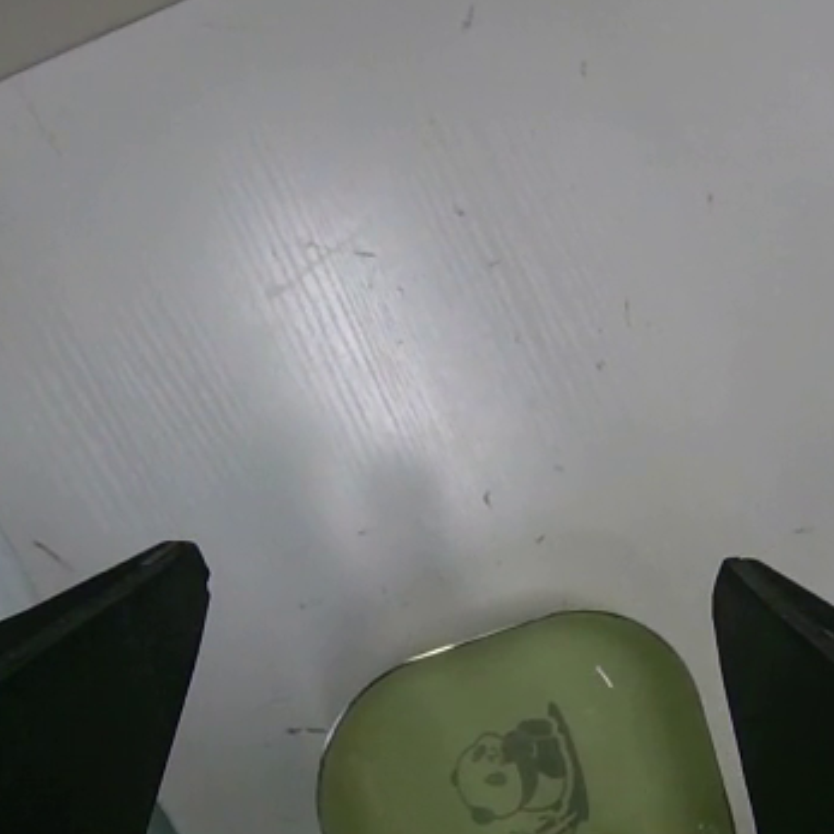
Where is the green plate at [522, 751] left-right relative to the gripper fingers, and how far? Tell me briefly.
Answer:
About 1.7 cm right, I think.
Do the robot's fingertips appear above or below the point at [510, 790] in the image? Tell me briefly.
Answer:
In the image, the robot's fingertips are above the point at [510, 790].
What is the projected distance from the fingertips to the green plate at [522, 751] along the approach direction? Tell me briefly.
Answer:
About 6.6 cm along the axis.
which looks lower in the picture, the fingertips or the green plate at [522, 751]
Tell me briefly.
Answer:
The green plate at [522, 751] is lower in the picture.
